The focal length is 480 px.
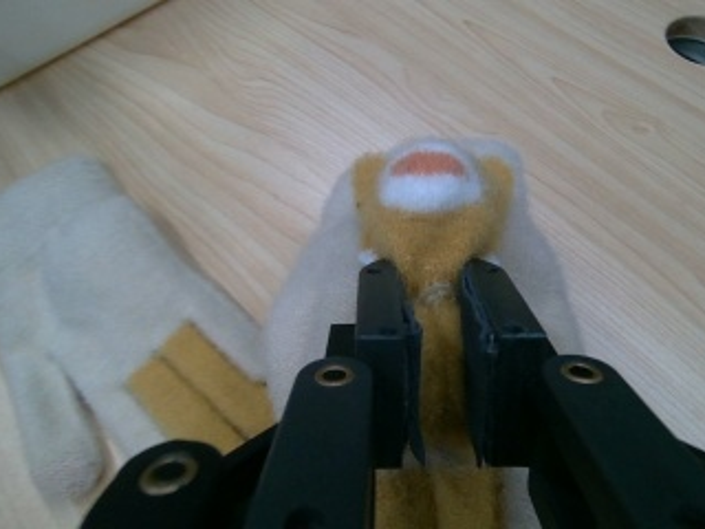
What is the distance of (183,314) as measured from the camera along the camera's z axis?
219mm

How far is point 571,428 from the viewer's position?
2.26 inches

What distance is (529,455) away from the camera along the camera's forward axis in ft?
0.250

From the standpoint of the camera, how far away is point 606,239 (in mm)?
237

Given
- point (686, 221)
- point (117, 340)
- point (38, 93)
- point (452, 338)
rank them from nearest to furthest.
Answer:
point (452, 338), point (117, 340), point (686, 221), point (38, 93)

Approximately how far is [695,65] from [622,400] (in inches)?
12.76

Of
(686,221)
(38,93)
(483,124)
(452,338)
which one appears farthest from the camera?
(38,93)

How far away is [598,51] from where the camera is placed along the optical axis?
0.982ft

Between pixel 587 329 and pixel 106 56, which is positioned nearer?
pixel 587 329

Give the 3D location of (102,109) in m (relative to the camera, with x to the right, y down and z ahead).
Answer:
(-0.153, -0.096, 0.305)

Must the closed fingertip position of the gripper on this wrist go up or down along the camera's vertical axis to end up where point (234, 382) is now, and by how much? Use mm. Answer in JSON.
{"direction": "down", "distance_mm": 43}

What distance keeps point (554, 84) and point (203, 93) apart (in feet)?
0.717

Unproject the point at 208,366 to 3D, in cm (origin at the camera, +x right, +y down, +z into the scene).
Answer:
(-6.0, 4.3, 20.6)

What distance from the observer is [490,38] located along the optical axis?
1.025 feet

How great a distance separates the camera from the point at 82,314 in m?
0.221

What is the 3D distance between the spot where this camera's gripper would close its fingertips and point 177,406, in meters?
0.133

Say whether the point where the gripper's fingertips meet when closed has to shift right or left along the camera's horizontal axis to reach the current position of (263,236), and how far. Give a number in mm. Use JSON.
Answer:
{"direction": "left", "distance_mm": 63}

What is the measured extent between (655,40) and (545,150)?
0.415 ft

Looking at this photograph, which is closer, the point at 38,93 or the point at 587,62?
the point at 587,62

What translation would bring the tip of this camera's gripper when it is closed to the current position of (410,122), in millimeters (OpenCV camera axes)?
(18, -91, 171)

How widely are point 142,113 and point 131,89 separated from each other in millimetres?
24

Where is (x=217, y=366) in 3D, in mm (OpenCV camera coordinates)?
(-57, 43, 207)

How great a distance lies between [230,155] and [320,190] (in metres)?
0.059

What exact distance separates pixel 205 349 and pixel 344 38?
0.225 metres

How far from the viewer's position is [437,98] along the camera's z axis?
29.1cm

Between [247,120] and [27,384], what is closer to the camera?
[27,384]

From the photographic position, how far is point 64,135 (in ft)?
0.974
